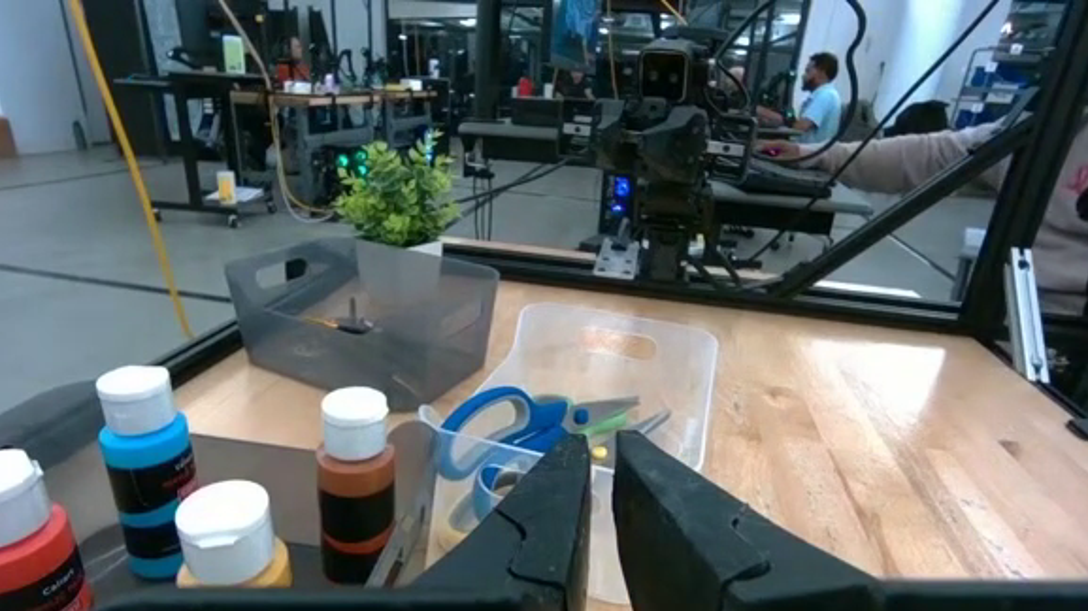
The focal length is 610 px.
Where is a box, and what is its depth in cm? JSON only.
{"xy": [366, 313], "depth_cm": 58.1}
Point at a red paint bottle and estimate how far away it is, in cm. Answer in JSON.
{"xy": [10, 549], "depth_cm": 20.1}
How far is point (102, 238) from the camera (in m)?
3.67
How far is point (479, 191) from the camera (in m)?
1.38
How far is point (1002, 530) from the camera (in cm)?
37.0
